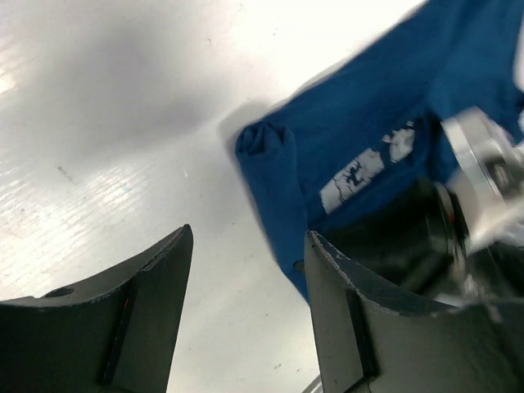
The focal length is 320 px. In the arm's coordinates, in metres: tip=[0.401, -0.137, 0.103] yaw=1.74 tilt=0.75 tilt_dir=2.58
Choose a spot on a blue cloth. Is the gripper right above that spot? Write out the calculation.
Blue cloth: pixel (330, 157)
Going straight down, the gripper lands at: (183, 185)
Offset right in the picture ≈ 0.129 m
Offset up in the picture ≈ 0.007 m
Picture right, in the arm's axes = (cos(yaw), sin(yaw)) = (cos(1.74), sin(1.74)) = (-0.168, 0.986)
Picture up, in the arm's axes = (-sin(yaw), cos(yaw)) = (-0.986, -0.168)
Move = offset right * picture right + offset up * picture up = 0.129 * (-0.168, 0.986) + 0.007 * (-0.986, -0.168) = (-0.029, 0.126) m
Goal = tip + move = (0.401, -0.137) + (-0.029, 0.126) = (0.372, -0.011) m
Distance to move = sqrt((-0.029)^2 + 0.126^2) = 0.129 m
Lined up (within 0.02 m)? 0.129 >= 0.02, so no
